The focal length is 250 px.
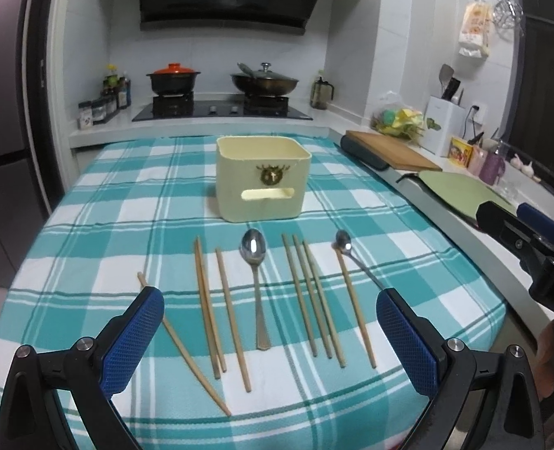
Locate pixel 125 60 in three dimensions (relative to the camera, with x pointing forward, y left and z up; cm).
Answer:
(97.5, 80.8, 88.2)

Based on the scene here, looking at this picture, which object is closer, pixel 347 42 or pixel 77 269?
pixel 77 269

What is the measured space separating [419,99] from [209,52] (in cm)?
109.5

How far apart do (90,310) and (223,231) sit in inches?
10.10

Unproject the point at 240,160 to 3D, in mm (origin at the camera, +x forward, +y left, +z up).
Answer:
(391, 58, 102)

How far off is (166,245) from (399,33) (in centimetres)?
127.7

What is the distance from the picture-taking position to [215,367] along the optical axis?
0.776ft

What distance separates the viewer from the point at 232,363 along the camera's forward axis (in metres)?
0.24

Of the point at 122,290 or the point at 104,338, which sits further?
the point at 122,290

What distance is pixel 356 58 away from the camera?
3.353ft

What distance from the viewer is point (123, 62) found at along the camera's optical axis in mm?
976

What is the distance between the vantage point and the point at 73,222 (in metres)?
0.39

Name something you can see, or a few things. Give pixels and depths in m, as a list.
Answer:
- cream plastic utensil box (263, 183): 0.427 m
- teal-and-white checked tablecloth (114, 216): 0.422 m

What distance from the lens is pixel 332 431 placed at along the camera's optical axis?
187 millimetres

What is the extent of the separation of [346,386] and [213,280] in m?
0.22

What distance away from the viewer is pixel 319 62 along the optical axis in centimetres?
129.2

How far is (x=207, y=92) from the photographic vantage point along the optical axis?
1251mm

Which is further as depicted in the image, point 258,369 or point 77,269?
point 77,269
